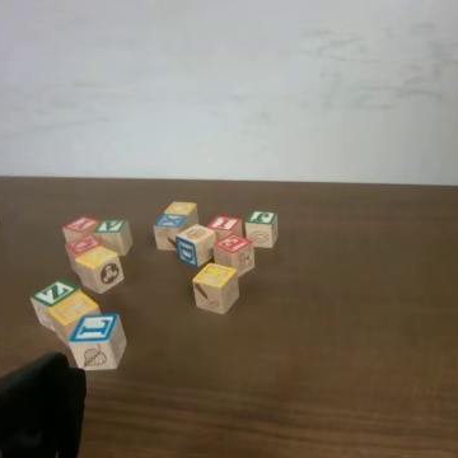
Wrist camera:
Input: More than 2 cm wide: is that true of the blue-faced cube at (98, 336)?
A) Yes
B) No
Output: A
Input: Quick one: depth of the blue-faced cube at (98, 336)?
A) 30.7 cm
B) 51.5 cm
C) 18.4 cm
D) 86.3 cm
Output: A
